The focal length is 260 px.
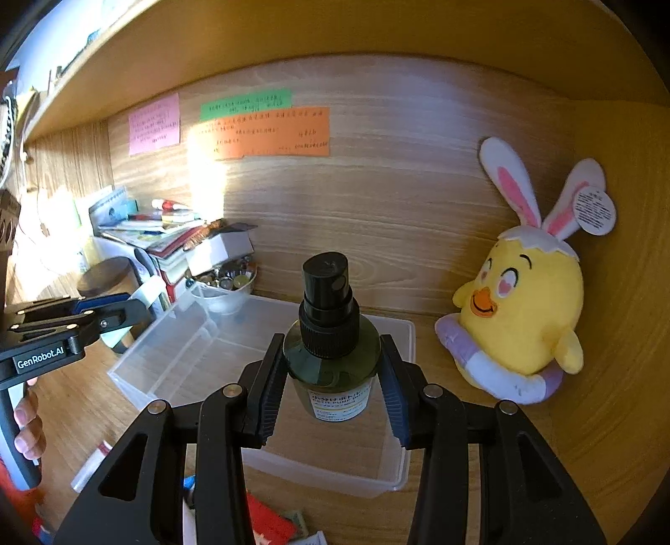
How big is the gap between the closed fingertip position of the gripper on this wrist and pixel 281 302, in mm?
147

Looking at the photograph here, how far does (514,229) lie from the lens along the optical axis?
8.67 inches

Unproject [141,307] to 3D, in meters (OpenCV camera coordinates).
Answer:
(-0.137, 0.021, 0.151)

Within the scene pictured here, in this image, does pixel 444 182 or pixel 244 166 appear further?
pixel 244 166

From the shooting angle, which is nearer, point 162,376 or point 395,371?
point 395,371

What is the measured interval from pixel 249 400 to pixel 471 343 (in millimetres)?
207

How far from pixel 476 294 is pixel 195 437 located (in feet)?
0.876

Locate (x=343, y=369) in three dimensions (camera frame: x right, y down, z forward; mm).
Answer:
(5, 34, 92)

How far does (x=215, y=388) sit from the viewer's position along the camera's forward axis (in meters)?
0.250

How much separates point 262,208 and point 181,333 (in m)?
0.198

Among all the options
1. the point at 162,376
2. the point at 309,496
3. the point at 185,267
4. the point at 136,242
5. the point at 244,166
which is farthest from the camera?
the point at 185,267

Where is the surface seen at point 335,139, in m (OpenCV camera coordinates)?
(0.006, -0.165, 0.277)

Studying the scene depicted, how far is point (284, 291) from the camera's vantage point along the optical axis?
15.84 inches

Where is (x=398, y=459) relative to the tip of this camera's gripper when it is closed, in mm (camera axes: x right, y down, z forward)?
(43, 80, 4)

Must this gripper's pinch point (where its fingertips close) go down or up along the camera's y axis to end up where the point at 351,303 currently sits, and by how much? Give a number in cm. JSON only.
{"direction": "up", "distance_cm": 2.8}

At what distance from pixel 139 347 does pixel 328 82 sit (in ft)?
1.157

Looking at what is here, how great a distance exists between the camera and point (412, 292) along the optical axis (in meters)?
0.356

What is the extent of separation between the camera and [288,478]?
0.171m

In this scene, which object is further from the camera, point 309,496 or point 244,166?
point 244,166

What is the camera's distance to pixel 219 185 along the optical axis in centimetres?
34.0

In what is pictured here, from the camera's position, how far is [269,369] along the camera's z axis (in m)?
0.087

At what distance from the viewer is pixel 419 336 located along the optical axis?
1.079 ft

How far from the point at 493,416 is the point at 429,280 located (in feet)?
0.965

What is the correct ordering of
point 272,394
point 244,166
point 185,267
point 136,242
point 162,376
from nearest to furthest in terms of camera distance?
point 272,394 → point 162,376 → point 136,242 → point 244,166 → point 185,267

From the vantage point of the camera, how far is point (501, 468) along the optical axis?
42 mm

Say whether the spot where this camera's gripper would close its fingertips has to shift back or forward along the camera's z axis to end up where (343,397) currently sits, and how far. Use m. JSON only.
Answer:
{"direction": "back", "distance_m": 0.033}

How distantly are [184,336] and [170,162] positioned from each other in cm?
28.1
